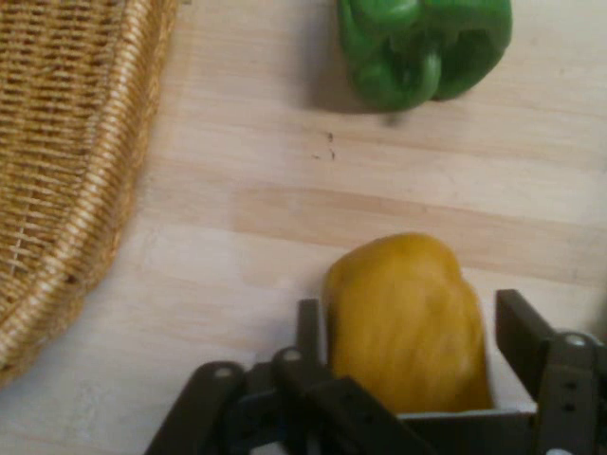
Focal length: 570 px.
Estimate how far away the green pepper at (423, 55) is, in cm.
22.4
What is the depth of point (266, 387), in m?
0.13
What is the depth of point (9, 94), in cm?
26.9
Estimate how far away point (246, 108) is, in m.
0.26
